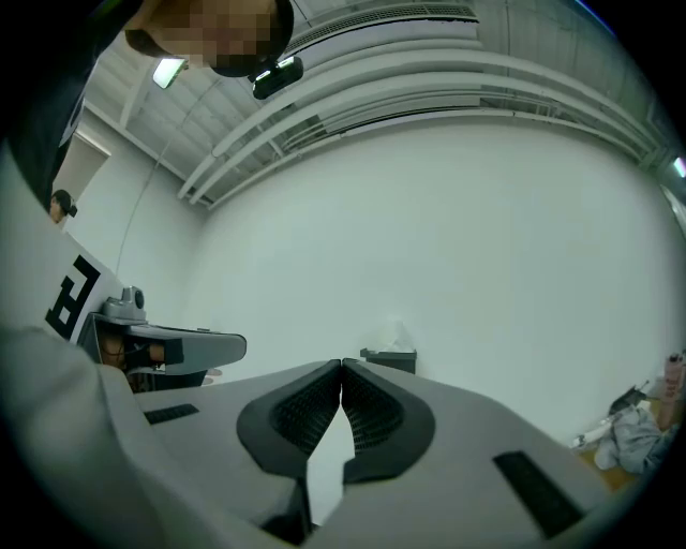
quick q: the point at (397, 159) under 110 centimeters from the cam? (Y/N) Y
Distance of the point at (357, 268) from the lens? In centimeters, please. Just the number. 66.1
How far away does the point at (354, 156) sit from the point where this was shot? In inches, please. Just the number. 37.6
